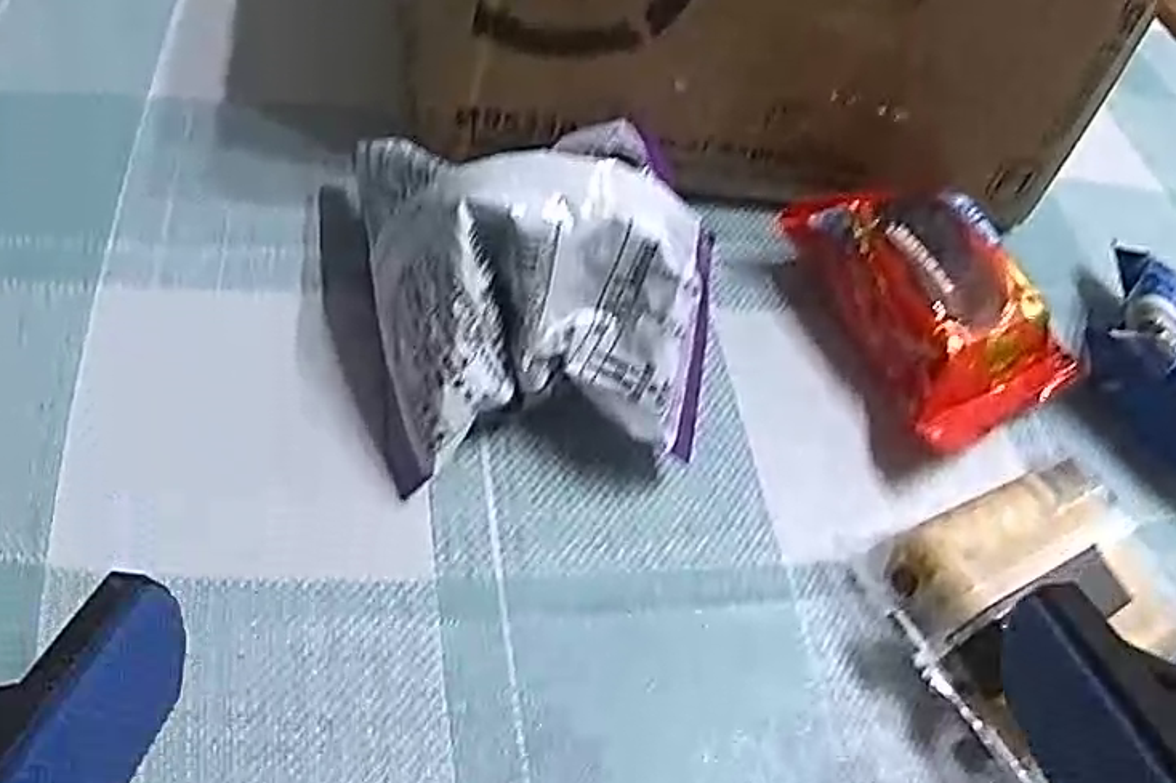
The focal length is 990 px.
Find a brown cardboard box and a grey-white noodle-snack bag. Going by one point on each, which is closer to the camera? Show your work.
Brown cardboard box: at (800, 29), depth ≈ 23.6 cm
Grey-white noodle-snack bag: at (524, 274), depth ≈ 19.3 cm
Compare the depths: 19.3 < 23.6
Closer: grey-white noodle-snack bag
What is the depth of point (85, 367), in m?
0.196
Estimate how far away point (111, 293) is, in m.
0.211
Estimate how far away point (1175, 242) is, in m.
0.339
